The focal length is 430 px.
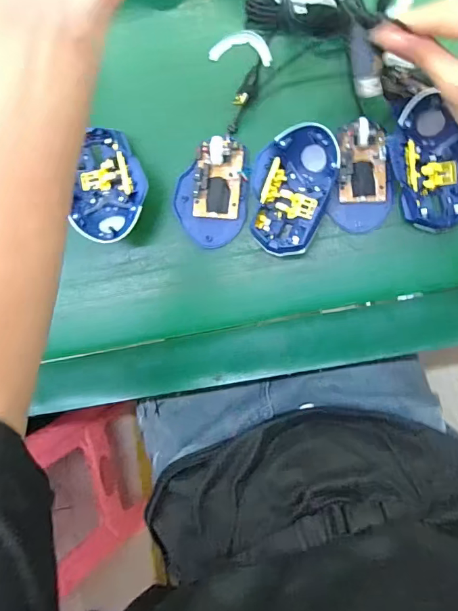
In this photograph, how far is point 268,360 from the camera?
420 mm

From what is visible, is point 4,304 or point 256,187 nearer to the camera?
point 4,304

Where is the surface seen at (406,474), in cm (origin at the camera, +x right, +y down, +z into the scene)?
(16.8, 15.6, 41.3)

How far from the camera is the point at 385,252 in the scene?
1.328 feet

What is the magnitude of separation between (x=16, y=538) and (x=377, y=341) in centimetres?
31.0

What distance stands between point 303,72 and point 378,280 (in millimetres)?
225

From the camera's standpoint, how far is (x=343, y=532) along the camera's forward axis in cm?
37.7

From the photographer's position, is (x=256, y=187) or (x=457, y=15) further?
(x=256, y=187)

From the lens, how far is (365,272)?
411 millimetres

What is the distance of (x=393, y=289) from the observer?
406mm

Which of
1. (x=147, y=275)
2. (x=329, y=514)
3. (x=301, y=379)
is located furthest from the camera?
(x=301, y=379)

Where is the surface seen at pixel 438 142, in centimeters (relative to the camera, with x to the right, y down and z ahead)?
(19.7, -15.3, 37.6)

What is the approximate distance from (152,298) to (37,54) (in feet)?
0.917

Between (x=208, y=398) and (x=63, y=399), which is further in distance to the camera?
(x=208, y=398)

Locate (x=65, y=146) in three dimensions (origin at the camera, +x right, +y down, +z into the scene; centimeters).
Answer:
(-7.9, -7.9, 21.4)

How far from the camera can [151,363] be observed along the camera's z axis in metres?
0.449

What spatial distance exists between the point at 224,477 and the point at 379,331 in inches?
8.23

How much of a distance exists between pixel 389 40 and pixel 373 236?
178 mm

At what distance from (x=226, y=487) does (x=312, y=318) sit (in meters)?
0.184

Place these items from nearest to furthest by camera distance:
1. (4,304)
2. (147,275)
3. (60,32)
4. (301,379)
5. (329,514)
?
(60,32) < (4,304) < (329,514) < (147,275) < (301,379)

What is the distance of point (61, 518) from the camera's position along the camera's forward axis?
4.054 ft

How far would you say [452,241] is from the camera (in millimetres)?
395

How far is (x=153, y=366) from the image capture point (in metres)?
0.449
